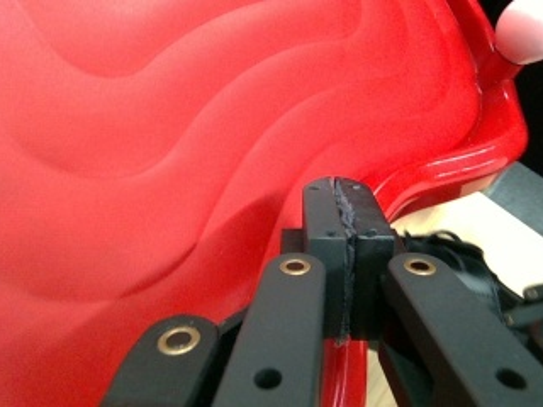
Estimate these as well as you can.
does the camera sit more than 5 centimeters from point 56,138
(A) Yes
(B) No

A

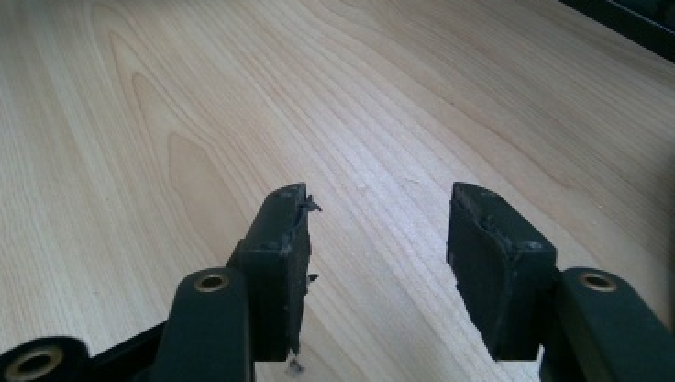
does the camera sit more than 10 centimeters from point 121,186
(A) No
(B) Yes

B

